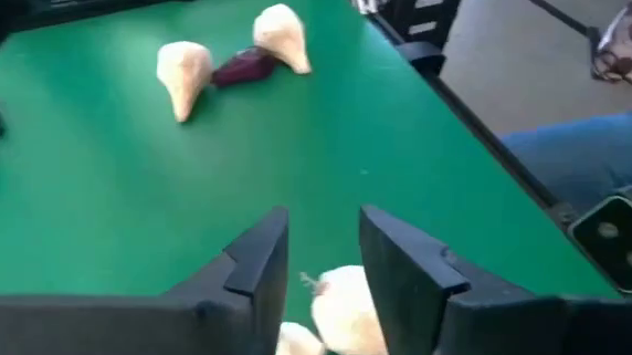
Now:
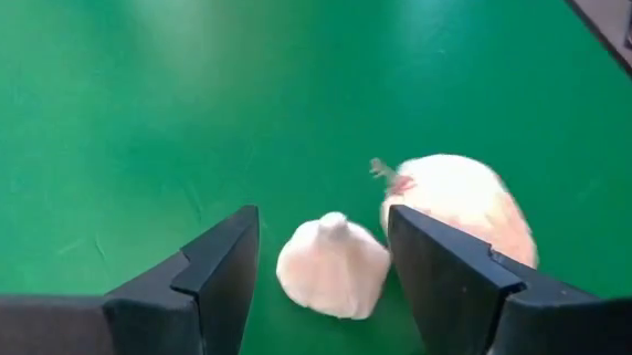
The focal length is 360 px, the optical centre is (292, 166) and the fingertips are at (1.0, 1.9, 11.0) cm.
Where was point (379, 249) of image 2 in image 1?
[313, 342]
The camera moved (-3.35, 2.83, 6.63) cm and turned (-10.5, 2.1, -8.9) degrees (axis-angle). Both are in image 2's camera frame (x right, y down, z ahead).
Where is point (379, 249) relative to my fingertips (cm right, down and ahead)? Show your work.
Match in image 1: (313, 342)
Lens distortion: small
Corrected for the turn = (313, 342) rotated by (10.5, -2.1, 8.9) degrees = (278, 266)
Shift in x = 278 - 379 = -101 px
Pixels from centre = 278 - 292 = -14 px
Depth = (focal length × move right - pixels from centre × move ahead) / shift = (360 × (-3.35) - (-14) × 6.63) / (-101) = (-1206 - (-92.82)) / (-101) = -1113.18 / (-101) = 11.0 cm
Right of the camera = (x - centre x) × depth / focal length = (379 - 292) × 11.0 / 360 = 2.7 cm
Down from the camera = (y - centre y) × depth / focal length = (249 - 166) × 11.0 / 360 = 2.5 cm
Offset = (right, down, depth) - fingertips = (2.7, 2.5, 11.0) - (1.0, 1.9, 11.0) = (1.7, 0.6, 0.0) cm
Between the fingers? yes
